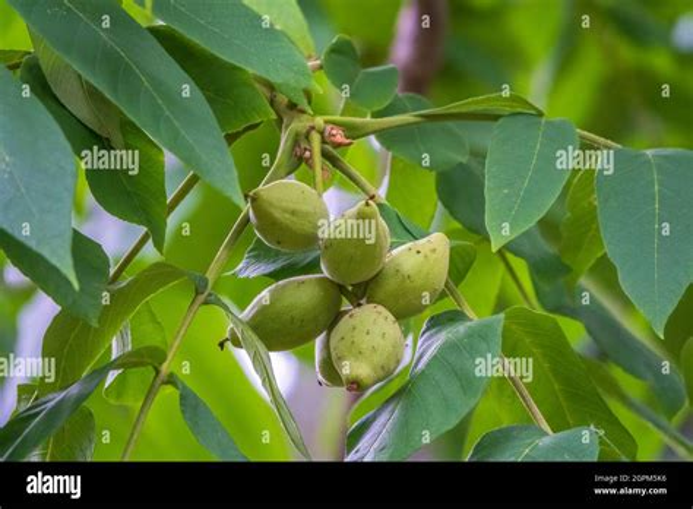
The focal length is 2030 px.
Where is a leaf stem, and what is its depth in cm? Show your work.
Pixel: (212, 277)
Edge pixels: (122, 458), (294, 127)
Size in the image = sqrt((294 - 122)^2 + (458 - 127)^2) = 373 px
Physical size: about 17.3 cm
Depth = focal length * physical size / size in the image = 2030 * 17.3 / 373 = 94.2 cm
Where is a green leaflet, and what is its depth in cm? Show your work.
Pixel: (263, 373)
Edge pixels: (214, 294), (309, 458)
Size in the image = sqrt((309 - 214)^2 + (458 - 294)^2) = 190 px
Physical size: about 7.8 cm
Depth = focal length * physical size / size in the image = 2030 * 7.8 / 190 = 83.3 cm
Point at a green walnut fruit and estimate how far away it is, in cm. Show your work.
Pixel: (291, 312)
Edge pixels: (228, 338), (338, 291)
Size in the image = sqrt((338 - 228)^2 + (338 - 291)^2) = 120 px
Physical size: about 5.2 cm
Depth = focal length * physical size / size in the image = 2030 * 5.2 / 120 = 88.0 cm
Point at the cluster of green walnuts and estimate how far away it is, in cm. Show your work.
Pixel: (345, 274)
Edge pixels: (263, 186), (401, 359)
Size in the image = sqrt((401 - 263)^2 + (359 - 186)^2) = 221 px
Physical size: about 9.7 cm
Depth = focal length * physical size / size in the image = 2030 * 9.7 / 221 = 89.1 cm
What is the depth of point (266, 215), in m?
0.897
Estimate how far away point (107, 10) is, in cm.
86.4
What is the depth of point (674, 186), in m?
0.916
